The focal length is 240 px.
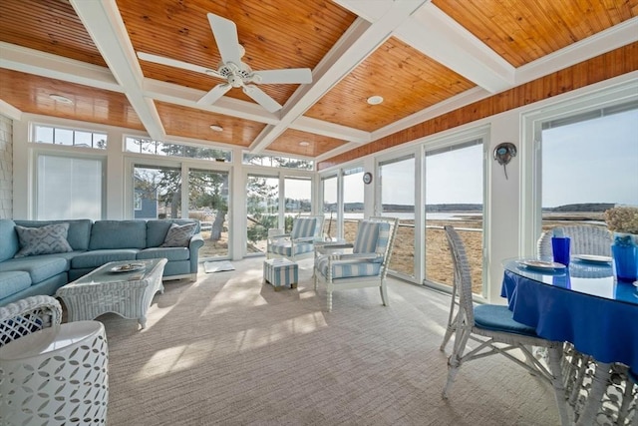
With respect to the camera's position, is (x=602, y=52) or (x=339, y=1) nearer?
(x=339, y=1)

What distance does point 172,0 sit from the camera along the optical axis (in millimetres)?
1675

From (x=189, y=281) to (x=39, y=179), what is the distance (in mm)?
3086

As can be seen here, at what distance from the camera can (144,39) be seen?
2062 mm

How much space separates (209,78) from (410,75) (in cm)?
221

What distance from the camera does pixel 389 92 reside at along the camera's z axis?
292 cm

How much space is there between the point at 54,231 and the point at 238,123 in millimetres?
2947

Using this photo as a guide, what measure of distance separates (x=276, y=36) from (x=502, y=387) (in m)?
3.04

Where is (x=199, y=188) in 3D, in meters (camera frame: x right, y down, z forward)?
(-2.57, -0.54, 5.08)

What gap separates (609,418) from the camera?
3.32 ft

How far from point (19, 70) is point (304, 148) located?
4093 millimetres

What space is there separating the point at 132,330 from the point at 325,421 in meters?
1.92

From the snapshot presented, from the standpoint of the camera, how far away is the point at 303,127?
3.76 meters

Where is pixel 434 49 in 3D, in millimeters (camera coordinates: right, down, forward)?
(929, -1319, 1902)

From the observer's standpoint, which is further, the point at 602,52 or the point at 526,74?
the point at 526,74

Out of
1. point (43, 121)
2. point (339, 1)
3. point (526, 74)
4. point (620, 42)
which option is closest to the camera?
point (339, 1)

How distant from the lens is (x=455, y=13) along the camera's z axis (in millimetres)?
1759

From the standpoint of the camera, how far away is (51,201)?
3965 mm

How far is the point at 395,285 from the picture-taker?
3.52m

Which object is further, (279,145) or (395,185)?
(279,145)

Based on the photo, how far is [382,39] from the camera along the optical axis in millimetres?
1831

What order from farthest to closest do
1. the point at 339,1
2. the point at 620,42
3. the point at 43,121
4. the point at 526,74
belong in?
the point at 43,121 → the point at 526,74 → the point at 620,42 → the point at 339,1

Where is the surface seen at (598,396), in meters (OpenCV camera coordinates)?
(1.17, 0.77, 0.98)
